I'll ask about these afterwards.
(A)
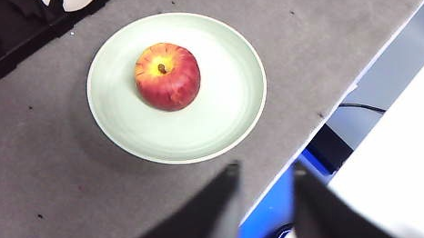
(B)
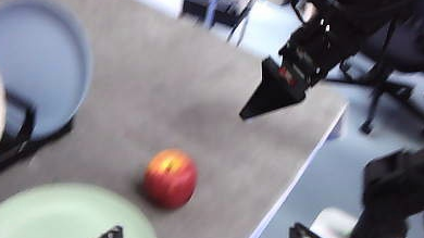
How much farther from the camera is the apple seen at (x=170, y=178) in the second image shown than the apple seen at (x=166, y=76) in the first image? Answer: 214 millimeters
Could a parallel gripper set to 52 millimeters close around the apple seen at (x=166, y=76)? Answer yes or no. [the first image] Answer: no
